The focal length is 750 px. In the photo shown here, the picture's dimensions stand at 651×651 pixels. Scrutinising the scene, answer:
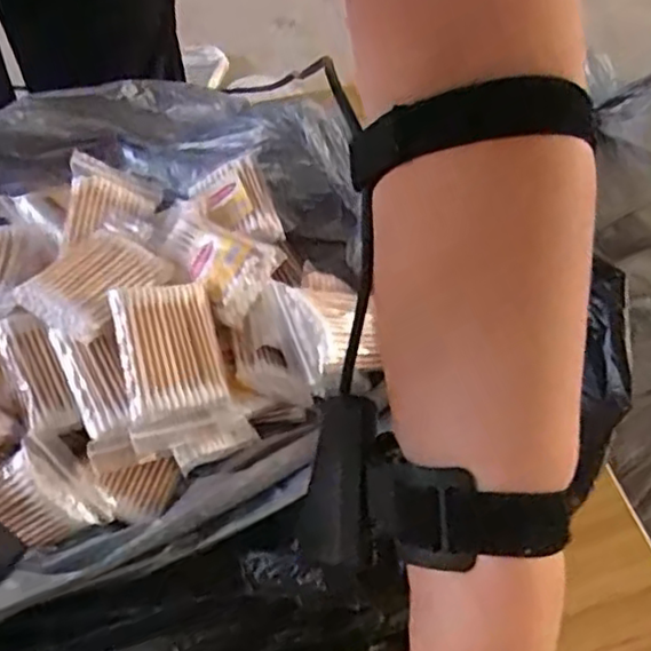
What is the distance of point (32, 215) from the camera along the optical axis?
490 mm

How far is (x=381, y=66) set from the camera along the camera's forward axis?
28.4cm

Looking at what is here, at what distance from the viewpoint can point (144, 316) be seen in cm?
42.9

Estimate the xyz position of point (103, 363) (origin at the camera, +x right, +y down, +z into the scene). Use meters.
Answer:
(-0.124, 0.021, 0.421)

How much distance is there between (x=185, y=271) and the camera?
468 mm

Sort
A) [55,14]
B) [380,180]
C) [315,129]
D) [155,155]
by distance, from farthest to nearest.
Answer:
[55,14] → [155,155] → [315,129] → [380,180]

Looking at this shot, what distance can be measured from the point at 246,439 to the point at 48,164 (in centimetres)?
29.1

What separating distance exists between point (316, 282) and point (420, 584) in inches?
9.67

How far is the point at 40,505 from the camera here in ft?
1.310

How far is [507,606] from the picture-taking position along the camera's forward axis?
267mm

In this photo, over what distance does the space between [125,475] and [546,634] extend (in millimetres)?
250

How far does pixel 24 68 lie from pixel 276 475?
457 millimetres

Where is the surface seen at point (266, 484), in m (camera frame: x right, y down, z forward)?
(-0.035, 0.092, 0.439)

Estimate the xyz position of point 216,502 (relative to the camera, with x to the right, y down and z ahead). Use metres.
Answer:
(-0.062, 0.102, 0.435)

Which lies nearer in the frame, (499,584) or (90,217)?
(499,584)

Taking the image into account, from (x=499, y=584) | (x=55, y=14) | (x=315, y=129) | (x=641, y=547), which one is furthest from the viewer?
(x=55, y=14)

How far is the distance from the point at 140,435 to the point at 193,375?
0.045 m

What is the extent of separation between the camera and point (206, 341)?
0.436 metres

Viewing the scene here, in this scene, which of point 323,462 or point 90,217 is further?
point 90,217

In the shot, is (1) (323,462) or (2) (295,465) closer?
(1) (323,462)

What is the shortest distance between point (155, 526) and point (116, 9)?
0.452 m

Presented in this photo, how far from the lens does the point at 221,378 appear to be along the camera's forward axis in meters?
0.432

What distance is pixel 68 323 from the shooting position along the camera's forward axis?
1.368ft
